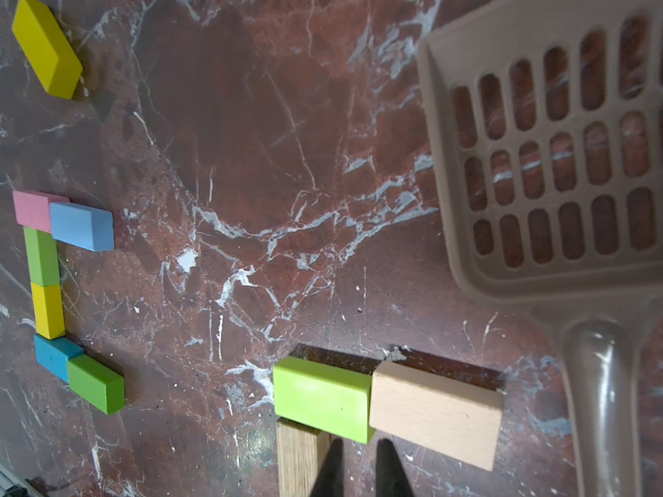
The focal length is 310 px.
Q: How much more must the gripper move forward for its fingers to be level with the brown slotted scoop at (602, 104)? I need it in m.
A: 0.063 m
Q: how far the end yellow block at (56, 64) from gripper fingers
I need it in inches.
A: 12.4 in
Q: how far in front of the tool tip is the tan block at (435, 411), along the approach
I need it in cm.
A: 4.1 cm
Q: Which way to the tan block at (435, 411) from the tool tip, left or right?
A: right
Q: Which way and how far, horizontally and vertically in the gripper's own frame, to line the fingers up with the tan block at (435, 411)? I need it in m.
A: right by 0.035 m; down by 0.031 m
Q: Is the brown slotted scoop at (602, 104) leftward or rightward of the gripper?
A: right
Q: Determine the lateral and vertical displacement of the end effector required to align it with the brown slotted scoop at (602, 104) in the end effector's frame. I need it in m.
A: right by 0.086 m; up by 0.088 m
